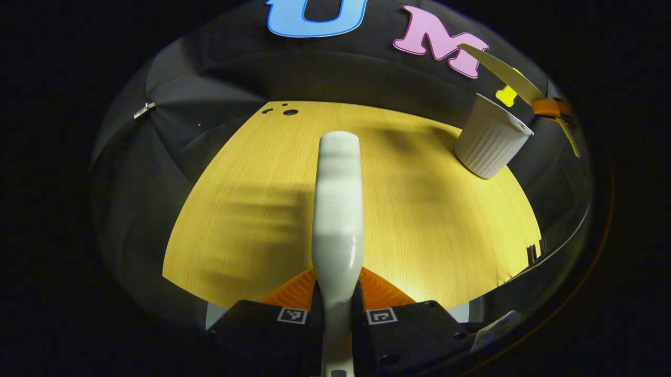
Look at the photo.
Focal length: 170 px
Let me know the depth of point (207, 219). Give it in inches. 9.7 in
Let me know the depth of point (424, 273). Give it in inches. 8.5 in
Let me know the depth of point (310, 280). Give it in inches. 4.4 in
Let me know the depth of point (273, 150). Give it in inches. 14.9 in
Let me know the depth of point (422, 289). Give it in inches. 7.8 in
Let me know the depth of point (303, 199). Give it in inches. 11.5 in
